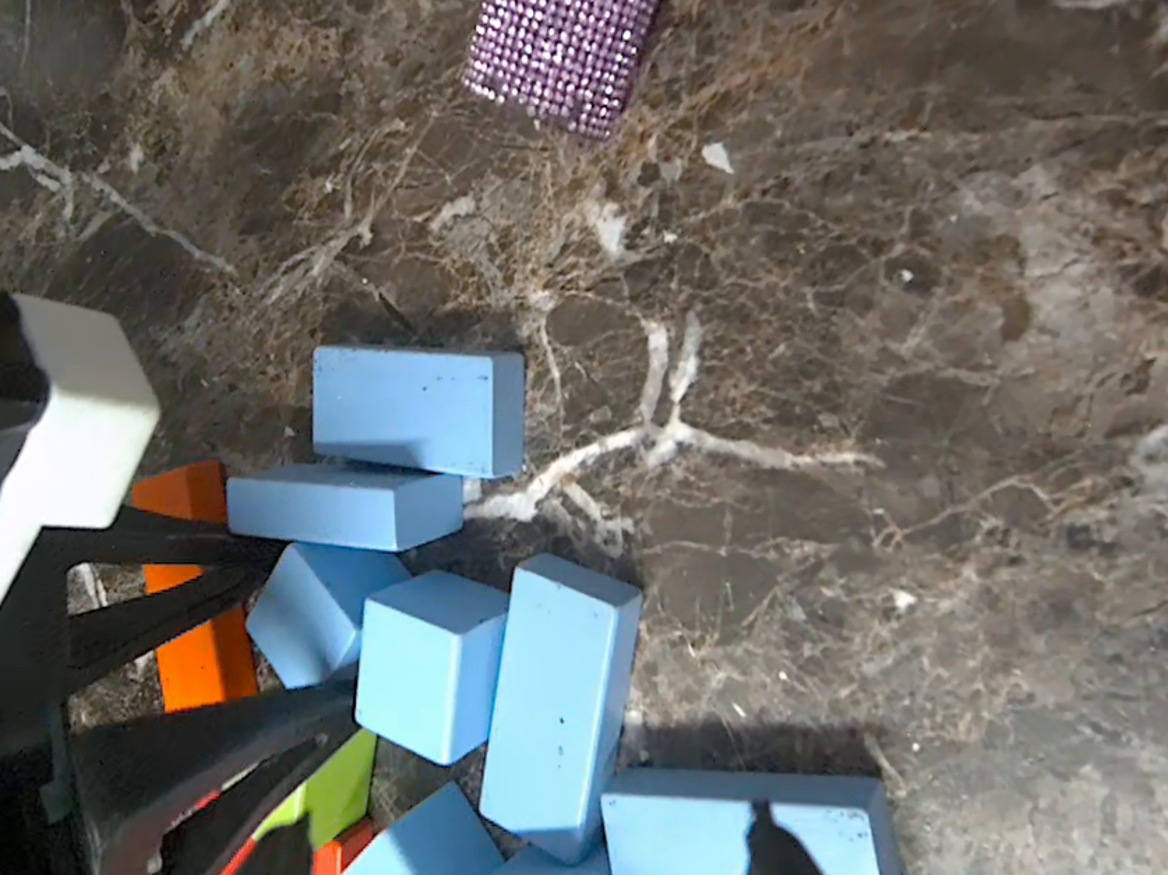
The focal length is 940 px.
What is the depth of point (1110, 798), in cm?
17.5
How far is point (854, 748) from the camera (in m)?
0.200
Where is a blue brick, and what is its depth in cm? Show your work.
Position in the image: (574, 617)
Edges: (538, 846), (581, 566)
Span in pixels = √((581 - 538)² + (846 - 566)²) = 283 px
Actual span ≈ 6.4 cm
Depth = focal length · actual span / span in pixels = 940 · 6.4 / 283 = 21.3 cm
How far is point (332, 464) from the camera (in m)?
0.266
